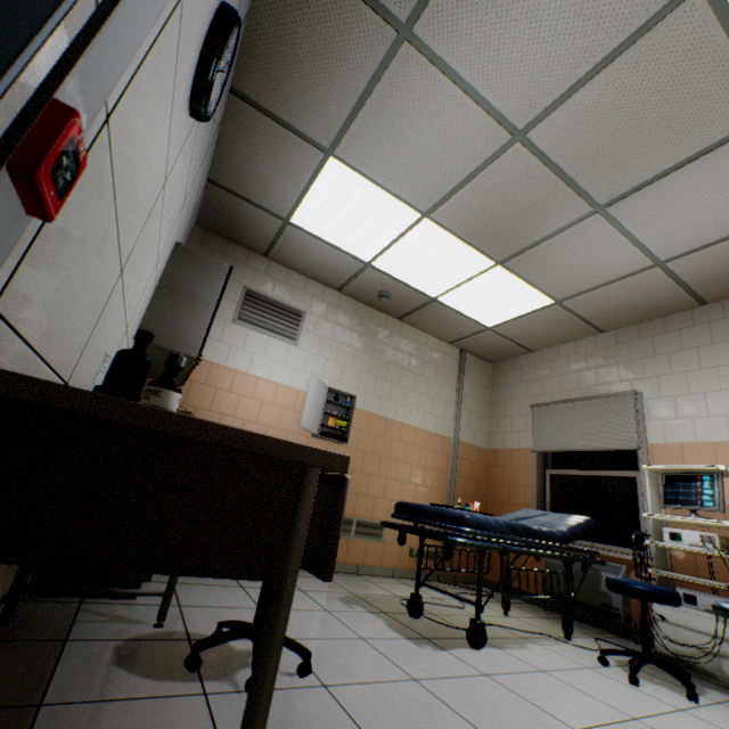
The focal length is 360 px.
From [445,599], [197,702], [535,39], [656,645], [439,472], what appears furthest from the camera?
[439,472]

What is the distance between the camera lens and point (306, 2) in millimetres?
2051

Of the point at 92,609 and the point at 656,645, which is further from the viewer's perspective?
the point at 656,645

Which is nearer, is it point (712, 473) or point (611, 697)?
point (611, 697)

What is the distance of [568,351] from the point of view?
5.02 metres

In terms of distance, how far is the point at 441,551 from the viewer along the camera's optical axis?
4746 mm

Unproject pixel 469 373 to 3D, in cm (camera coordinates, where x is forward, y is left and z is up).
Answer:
(584, -169, -14)

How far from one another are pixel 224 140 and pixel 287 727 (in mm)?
3639

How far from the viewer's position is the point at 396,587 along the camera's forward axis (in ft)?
12.6

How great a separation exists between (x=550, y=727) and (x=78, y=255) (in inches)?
98.6

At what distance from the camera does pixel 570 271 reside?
146 inches

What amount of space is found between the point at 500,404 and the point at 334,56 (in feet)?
16.0

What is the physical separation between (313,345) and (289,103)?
2507 millimetres

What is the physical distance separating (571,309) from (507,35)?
305 centimetres

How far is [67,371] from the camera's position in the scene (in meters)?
1.27

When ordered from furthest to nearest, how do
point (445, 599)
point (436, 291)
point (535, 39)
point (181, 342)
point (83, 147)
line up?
point (436, 291) > point (445, 599) > point (181, 342) > point (535, 39) > point (83, 147)

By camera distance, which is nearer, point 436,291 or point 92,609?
point 92,609

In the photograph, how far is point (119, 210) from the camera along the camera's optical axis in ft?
3.77

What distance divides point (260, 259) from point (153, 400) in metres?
3.91

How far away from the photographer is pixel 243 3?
1.88m

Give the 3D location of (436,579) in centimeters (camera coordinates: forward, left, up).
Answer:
(465, -92, -274)

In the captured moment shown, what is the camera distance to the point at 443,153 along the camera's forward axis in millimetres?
2752

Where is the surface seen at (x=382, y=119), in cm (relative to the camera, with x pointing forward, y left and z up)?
(259, -13, 174)
